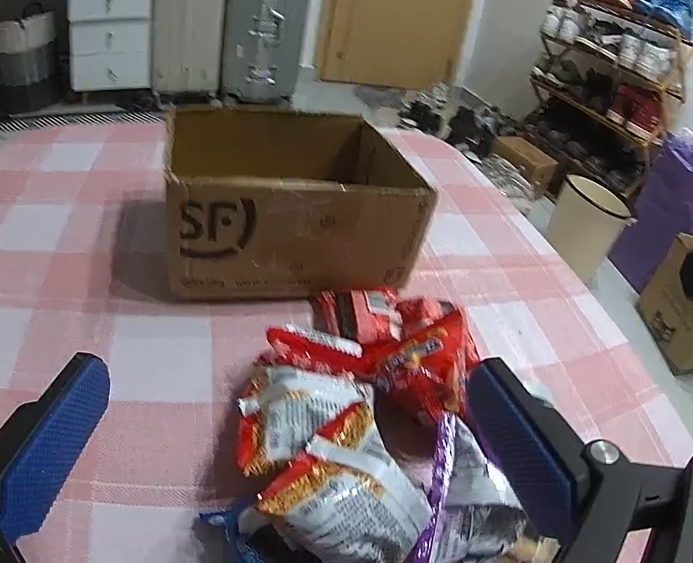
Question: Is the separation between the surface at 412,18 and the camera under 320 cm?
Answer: Yes

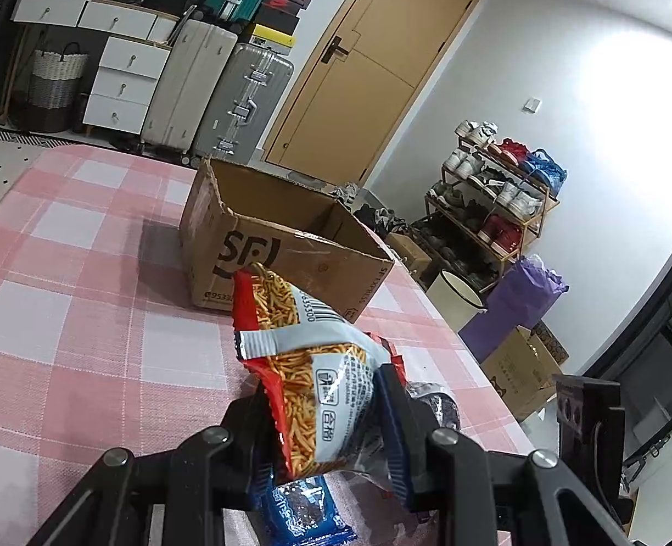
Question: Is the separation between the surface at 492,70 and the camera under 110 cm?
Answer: No

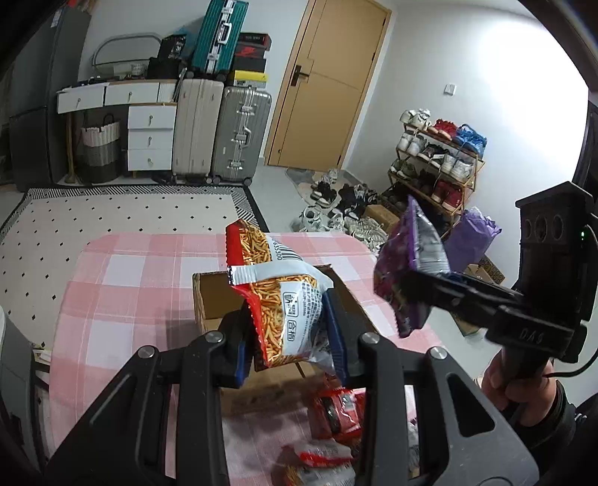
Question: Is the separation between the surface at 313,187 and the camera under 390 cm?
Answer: Yes

